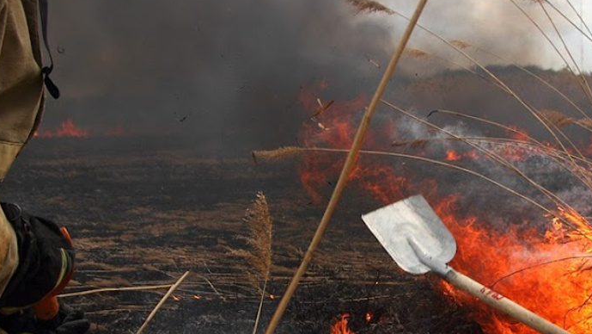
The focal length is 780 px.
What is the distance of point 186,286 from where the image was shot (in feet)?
15.9

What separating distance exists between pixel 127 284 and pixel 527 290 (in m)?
2.41

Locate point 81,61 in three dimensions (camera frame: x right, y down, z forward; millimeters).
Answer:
(-3086, -1547, 11991)

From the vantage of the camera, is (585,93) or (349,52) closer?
(585,93)

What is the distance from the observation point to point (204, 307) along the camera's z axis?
14.7 ft

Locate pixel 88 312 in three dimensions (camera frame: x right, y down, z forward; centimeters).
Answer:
(-107, 76, 433)

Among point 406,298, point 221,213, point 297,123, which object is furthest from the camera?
point 297,123

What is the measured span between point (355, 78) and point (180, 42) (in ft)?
8.72

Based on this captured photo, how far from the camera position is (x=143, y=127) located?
41.6ft

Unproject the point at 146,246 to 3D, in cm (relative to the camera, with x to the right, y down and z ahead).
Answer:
(-103, 56, 574)

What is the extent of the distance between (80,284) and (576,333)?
282cm

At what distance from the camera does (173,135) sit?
12.6 m

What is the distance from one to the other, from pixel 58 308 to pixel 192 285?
270cm

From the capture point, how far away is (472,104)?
11.5 meters

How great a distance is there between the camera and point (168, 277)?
197 inches

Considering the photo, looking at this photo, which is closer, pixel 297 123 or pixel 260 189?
pixel 260 189

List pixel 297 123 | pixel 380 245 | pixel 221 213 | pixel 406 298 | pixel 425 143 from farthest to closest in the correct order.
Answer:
pixel 297 123
pixel 221 213
pixel 380 245
pixel 406 298
pixel 425 143

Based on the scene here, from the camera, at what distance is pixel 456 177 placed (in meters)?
6.89

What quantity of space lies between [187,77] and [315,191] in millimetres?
4953

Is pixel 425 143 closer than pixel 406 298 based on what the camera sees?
Yes

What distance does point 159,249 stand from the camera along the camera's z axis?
5680 mm

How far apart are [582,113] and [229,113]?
803 cm

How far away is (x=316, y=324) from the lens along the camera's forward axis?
4370 millimetres
